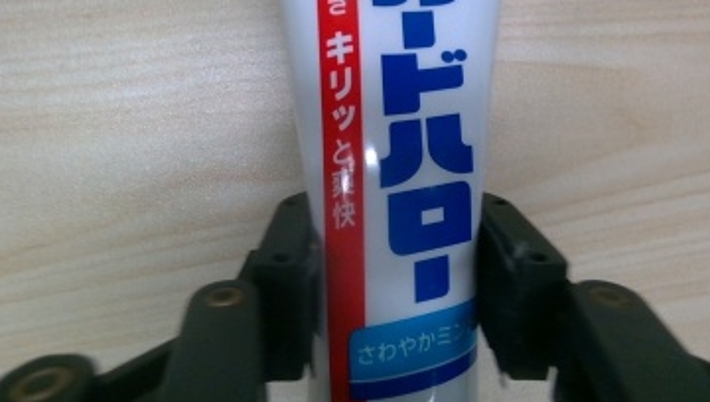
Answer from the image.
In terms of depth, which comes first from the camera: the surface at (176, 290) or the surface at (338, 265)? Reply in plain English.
Closer: the surface at (338, 265)

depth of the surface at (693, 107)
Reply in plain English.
Around 12.3 centimeters.

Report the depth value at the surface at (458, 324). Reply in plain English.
Somewhere near 8.2 centimeters.

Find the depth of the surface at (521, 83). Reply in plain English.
I'd say 11.6 centimeters.

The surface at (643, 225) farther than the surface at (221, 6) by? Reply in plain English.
It's 2.1 centimeters farther away.

